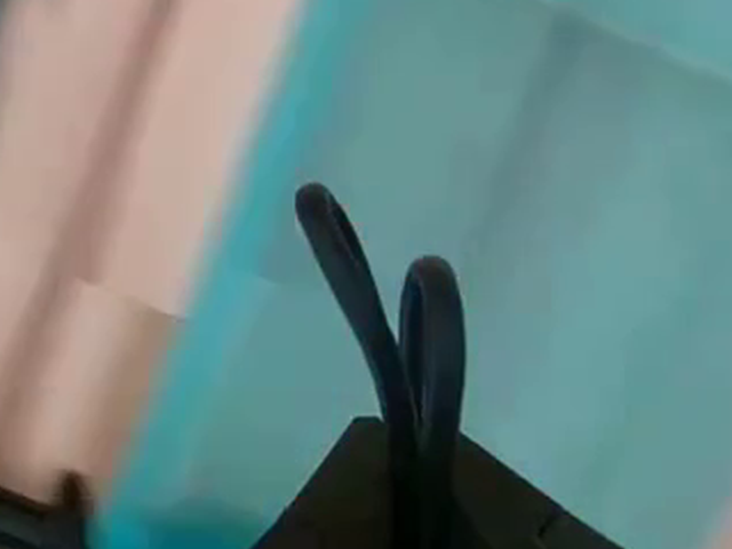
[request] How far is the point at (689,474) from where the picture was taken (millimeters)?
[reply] About 299 millimeters.
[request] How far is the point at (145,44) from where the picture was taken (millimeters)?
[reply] About 291 millimeters.
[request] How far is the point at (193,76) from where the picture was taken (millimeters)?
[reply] About 291 millimeters.
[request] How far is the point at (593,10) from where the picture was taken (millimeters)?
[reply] About 283 millimeters.
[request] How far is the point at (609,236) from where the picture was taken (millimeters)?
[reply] About 290 millimeters.
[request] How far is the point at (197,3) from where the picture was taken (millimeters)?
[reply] About 288 millimeters.
